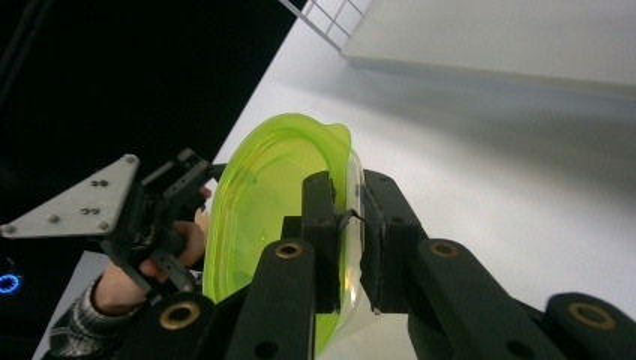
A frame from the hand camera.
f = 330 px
Q1. Depth reading at the spot at x=593, y=116?
A1. About 14.9 cm from the camera.

Q2. Which would the camera see as farther away: the spot at x=392, y=207 or the spot at x=144, y=144?
A2. the spot at x=144, y=144

Q3. Estimate the camera's range to the spot at x=585, y=24.
A3. Its depth is about 15.3 cm.

Q4. camera to the spot at x=542, y=134 longer than camera to the spot at x=261, y=297? Reply YES or NO.
A4. YES

Q5. i need the depth for the spot at x=617, y=164
A5. I'd say 13.6 cm.

Q6. What's the straight distance from the spot at x=392, y=207 over to the spot at x=144, y=144?
A6. Estimated: 117.7 cm.

